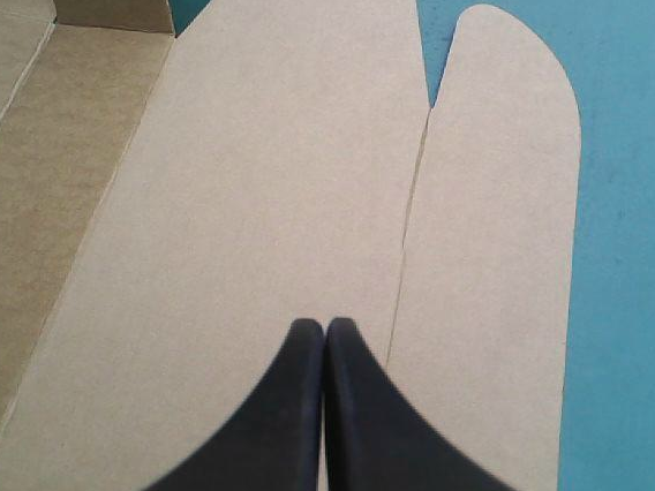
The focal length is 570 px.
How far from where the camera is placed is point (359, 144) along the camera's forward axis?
37.6 centimetres

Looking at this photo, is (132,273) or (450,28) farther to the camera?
(450,28)

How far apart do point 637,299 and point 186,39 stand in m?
0.34

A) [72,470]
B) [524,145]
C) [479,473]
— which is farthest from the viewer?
[524,145]

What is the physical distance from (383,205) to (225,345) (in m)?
0.13

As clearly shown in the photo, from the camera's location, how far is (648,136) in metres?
0.39

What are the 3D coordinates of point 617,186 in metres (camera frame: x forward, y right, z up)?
(0.373, 0.187, 0.039)

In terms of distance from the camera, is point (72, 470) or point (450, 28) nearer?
point (72, 470)

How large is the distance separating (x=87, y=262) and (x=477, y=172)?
0.819 ft

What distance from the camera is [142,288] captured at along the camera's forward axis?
33.3 cm

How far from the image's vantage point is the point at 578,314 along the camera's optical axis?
1.124ft

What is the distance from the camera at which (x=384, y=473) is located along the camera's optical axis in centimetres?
6.9

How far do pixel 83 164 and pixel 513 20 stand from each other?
0.32 meters

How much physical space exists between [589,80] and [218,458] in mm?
411

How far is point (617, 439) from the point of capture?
1.049 feet

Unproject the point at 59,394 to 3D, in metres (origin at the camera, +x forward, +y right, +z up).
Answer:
(0.311, -0.144, -0.080)

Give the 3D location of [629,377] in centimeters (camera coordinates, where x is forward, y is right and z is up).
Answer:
(33.1, 16.9, -7.3)

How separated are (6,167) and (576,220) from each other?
1.180ft

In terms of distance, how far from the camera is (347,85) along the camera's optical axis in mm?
392

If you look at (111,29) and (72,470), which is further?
(111,29)

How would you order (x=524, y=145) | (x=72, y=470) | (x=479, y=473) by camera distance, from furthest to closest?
(x=524, y=145) > (x=72, y=470) > (x=479, y=473)

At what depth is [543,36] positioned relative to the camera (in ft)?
1.36

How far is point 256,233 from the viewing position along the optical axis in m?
0.35
